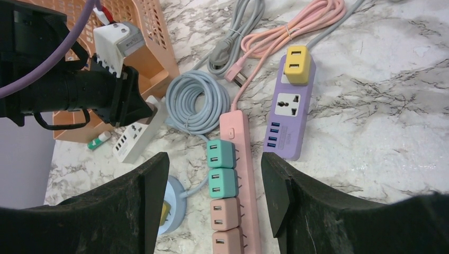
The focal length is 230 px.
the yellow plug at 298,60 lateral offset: Right: 10.2 centimetres.
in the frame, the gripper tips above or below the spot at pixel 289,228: Above.
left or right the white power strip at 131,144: Left.
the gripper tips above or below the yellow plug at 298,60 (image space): Below.
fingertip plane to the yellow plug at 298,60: 17.4 centimetres.
